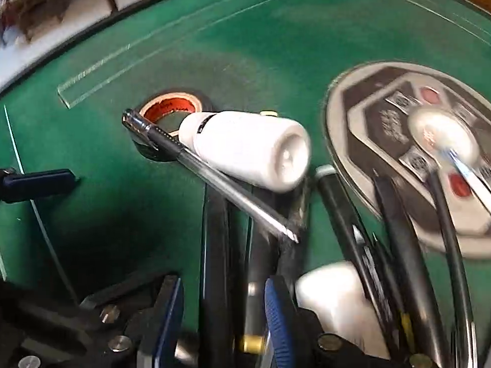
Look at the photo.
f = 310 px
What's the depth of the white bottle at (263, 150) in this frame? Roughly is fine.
about 13 cm
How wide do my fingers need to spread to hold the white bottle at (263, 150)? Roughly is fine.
about 3 cm
